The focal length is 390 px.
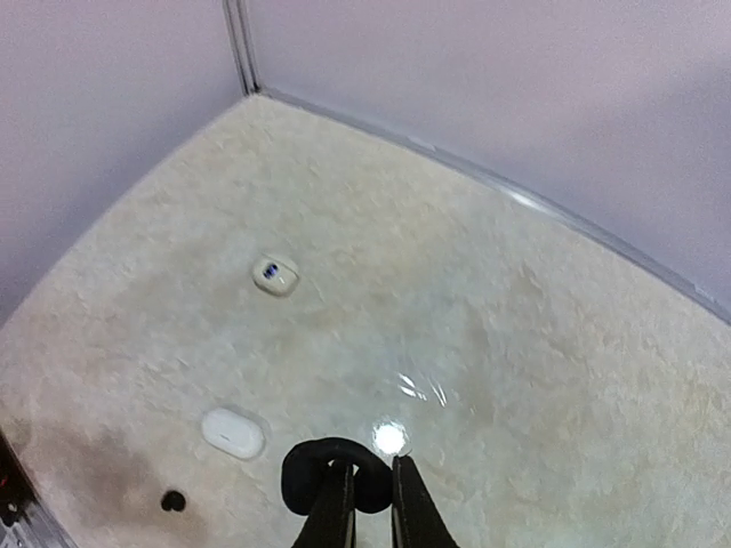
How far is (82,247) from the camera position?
1.629 ft

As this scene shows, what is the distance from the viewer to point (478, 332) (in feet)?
1.381

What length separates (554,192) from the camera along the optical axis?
1.715 feet

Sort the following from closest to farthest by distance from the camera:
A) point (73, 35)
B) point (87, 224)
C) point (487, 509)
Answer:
point (487, 509) → point (73, 35) → point (87, 224)

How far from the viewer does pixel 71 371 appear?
1.276 feet

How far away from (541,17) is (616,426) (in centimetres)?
47.1

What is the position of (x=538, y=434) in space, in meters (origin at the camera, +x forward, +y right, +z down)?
(0.355, 0.179, 0.169)

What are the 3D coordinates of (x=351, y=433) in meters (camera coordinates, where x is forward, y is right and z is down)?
(0.364, -0.016, 0.159)

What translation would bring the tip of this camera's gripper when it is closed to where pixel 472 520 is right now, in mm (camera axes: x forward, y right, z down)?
(219, 100, 184)

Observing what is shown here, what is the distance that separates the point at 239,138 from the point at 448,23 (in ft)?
1.268

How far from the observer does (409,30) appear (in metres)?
0.462

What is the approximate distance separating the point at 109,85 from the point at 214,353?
45.2 centimetres

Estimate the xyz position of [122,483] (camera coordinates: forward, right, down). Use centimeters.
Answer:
(32.1, -26.5, 22.9)

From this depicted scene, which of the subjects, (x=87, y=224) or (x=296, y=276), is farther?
(x=87, y=224)

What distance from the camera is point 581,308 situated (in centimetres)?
43.3

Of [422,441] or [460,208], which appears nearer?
[422,441]

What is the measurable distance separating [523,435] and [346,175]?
16.37 inches

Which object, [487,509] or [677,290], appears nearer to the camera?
[487,509]

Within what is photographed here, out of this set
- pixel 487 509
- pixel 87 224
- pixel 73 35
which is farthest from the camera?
pixel 87 224

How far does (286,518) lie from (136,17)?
703mm

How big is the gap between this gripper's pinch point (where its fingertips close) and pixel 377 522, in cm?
28.7

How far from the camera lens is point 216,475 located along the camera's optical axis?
336 millimetres

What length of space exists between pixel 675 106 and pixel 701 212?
0.514ft

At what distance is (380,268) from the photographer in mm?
469

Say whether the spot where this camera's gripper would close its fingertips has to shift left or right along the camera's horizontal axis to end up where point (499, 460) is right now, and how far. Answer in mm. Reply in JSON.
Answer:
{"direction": "right", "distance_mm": 131}

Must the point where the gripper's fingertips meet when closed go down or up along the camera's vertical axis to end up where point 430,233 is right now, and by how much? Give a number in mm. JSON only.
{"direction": "up", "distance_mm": 103}

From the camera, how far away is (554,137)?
1.506ft
